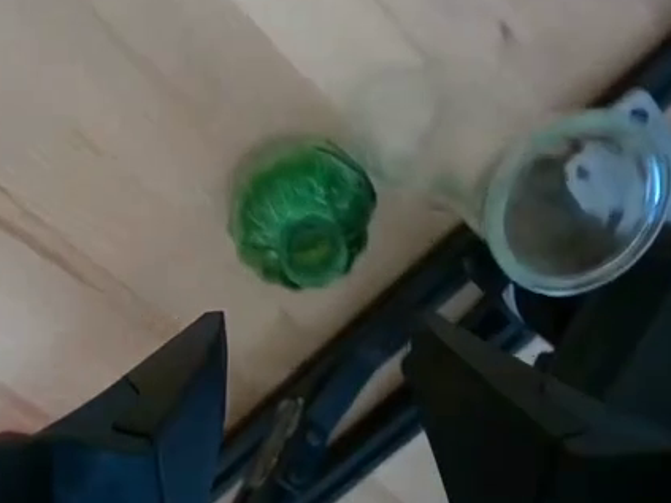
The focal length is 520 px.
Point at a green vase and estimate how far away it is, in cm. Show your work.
Position in the image: (305, 216)
Opposite edges: (261, 274), (349, 158)
Size in the image = sqrt((349 - 261)^2 + (274 - 158)^2) = 146 px
Real size: about 6.0 cm
Distance from the camera = focal length * real size / size in the image = 520 * 6.0 / 146 = 21.4 cm
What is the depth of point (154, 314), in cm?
27.9
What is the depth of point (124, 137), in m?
0.247
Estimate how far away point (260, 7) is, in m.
0.230
